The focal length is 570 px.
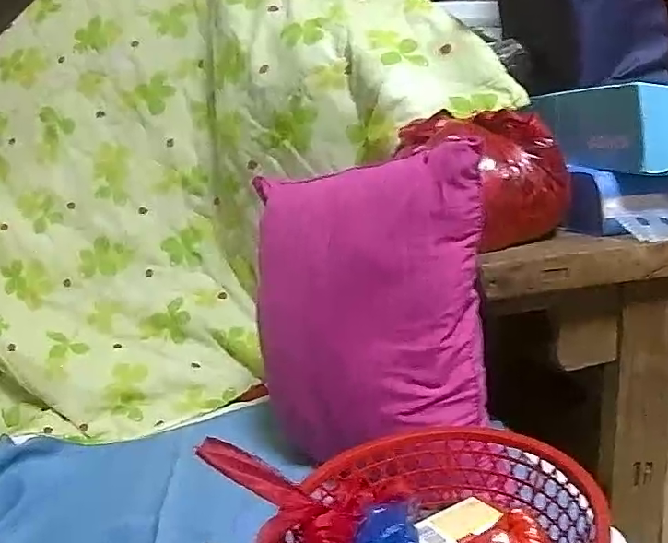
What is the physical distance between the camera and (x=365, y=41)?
84.9 cm

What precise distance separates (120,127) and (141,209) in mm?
205

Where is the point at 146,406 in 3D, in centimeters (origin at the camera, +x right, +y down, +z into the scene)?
(-38.6, 25.8, 109.2)

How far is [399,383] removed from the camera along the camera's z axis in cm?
52.4

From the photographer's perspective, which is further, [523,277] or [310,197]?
[310,197]

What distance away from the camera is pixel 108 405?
1.086 meters

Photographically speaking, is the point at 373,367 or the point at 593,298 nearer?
the point at 373,367

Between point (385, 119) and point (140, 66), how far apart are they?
2.439 ft

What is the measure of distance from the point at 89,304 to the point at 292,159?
594mm

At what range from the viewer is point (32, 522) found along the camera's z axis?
72.9 cm

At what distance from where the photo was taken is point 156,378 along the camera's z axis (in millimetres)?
1117

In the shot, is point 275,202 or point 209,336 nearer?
point 275,202

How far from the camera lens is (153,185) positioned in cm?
124.5

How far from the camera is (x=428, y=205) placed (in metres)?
0.493

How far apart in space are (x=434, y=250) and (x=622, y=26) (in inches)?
19.37

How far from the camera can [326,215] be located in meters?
0.612

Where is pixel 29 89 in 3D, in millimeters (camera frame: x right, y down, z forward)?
(-741, -482, 1203)

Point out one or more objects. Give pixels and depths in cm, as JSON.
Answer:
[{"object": "red ribbon-like strip", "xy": [250, 467], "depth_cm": 40.5}, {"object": "small orange-white box", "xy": [459, 527], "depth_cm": 40.2}, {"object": "magenta pillow", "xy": [374, 298], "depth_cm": 53.5}, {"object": "green floral quilt", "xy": [130, 168], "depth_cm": 123.7}]
